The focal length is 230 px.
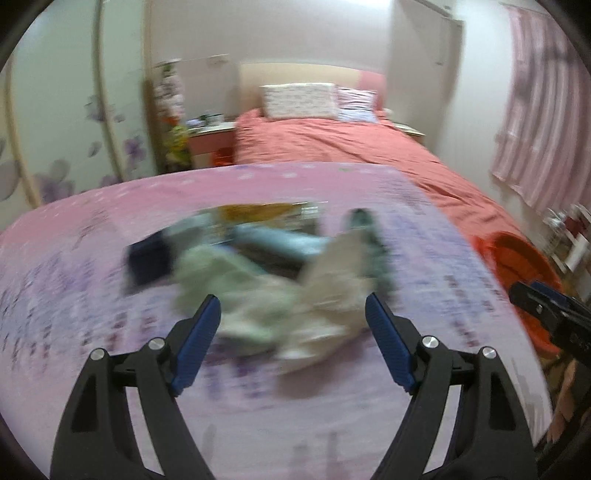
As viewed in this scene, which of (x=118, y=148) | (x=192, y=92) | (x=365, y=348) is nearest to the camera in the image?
(x=365, y=348)

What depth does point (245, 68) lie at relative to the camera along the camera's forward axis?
5.273 ft

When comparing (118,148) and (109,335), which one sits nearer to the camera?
(109,335)

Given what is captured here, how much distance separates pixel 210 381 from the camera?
0.14 metres

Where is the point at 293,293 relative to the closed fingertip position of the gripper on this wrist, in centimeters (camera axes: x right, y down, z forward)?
(-0.1, 0.7, 4.7)

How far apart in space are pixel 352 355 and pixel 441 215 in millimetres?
297

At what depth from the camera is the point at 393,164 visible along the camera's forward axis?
119.0 centimetres

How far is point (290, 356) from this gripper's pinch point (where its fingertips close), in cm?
4.5

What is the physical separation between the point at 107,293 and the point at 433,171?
1540 mm

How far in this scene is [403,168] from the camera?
1.16m

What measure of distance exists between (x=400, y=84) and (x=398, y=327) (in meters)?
2.92

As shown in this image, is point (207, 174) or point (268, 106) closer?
point (207, 174)

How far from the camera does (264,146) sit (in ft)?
4.12

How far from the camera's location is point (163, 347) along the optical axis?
0.06 metres

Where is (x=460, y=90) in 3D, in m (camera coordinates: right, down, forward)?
(2.157, -1.960, 1.856)

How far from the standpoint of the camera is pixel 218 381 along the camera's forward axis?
0.14 metres

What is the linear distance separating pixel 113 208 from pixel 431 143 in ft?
11.44

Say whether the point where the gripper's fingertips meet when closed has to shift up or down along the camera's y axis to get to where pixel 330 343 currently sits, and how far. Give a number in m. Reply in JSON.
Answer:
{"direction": "down", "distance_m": 0.037}

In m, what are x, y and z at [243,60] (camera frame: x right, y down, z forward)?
(-0.472, -1.688, 1.581)

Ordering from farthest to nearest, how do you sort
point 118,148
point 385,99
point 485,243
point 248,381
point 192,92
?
point 385,99 > point 192,92 > point 118,148 > point 485,243 > point 248,381

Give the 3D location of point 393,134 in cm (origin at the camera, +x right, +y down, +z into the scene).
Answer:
(86.3, -93.4, 169.5)

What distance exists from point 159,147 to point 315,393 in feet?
8.00

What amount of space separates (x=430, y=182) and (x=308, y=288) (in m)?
1.20

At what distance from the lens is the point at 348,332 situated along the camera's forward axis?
15.2 centimetres

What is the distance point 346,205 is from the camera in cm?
33.0

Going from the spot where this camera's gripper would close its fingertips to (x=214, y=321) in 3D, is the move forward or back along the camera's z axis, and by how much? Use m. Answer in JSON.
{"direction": "back", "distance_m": 0.031}
